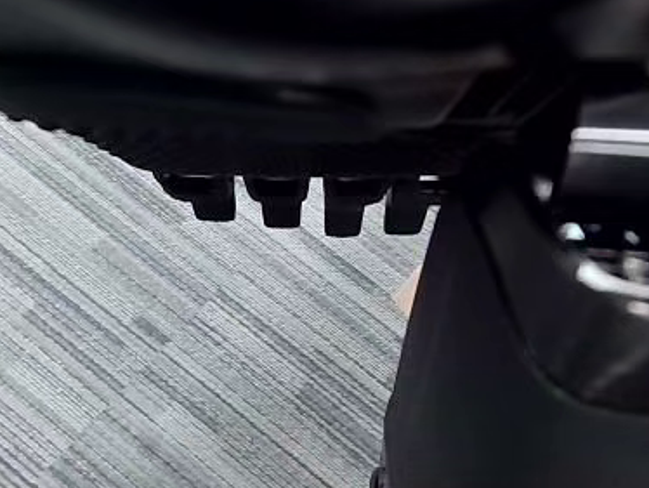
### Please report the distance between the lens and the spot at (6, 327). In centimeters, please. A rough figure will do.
Around 56 centimeters.

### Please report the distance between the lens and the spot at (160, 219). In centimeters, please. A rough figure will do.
Around 64 centimeters.

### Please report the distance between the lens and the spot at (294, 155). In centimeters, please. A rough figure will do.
Around 7 centimeters.

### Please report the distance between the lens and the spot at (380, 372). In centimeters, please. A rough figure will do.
Around 61 centimeters.

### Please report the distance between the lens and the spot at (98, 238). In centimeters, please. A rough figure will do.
Around 61 centimeters.

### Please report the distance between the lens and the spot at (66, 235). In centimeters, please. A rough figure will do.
Around 61 centimeters.

